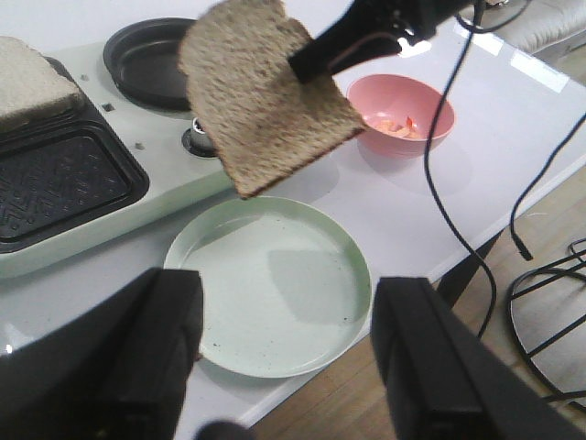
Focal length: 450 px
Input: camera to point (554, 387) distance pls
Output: 1.198 metres from the camera.
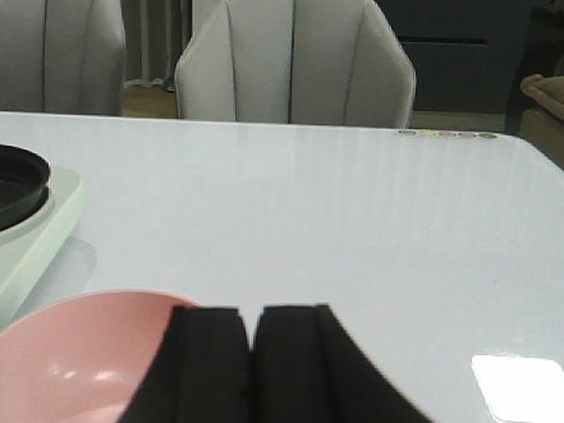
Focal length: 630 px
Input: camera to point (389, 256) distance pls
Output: 0.585 metres from the camera.
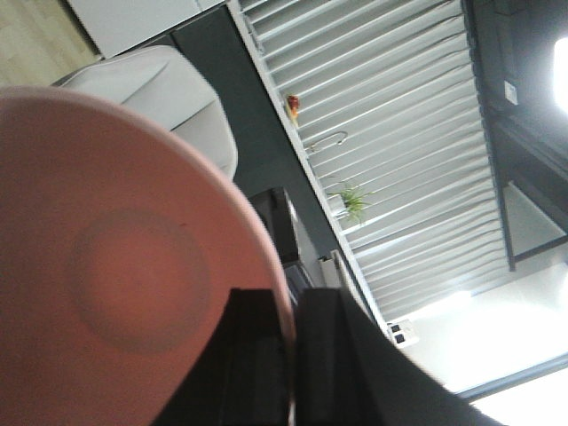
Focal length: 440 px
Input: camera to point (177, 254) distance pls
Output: 0.168 metres from the camera.
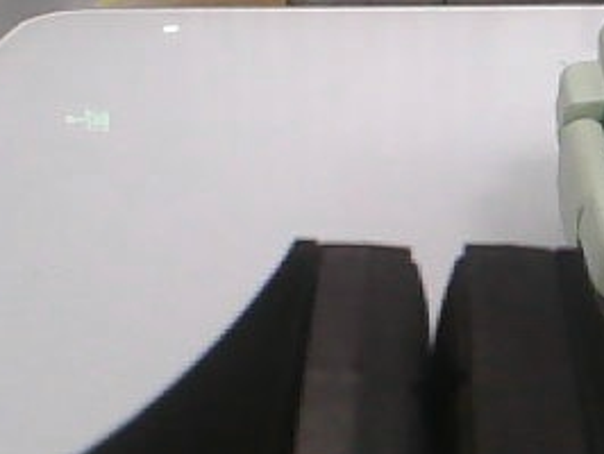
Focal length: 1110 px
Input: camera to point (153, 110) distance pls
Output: 0.742 metres from the camera.
